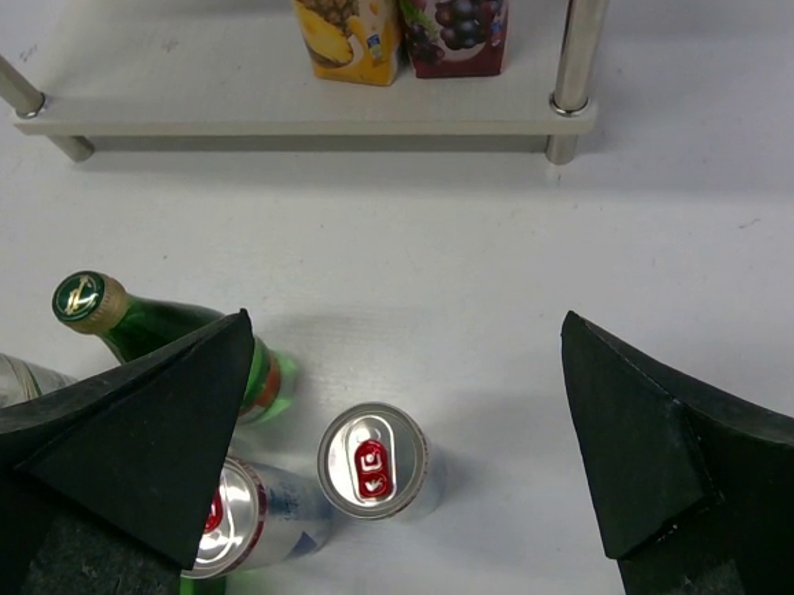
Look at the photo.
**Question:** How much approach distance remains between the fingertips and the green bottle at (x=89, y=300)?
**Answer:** 6 cm

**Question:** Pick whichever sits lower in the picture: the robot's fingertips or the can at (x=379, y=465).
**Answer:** the can at (x=379, y=465)

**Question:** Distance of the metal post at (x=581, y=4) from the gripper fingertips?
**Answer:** 27 cm

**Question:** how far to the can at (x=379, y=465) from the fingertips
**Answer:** 12 cm

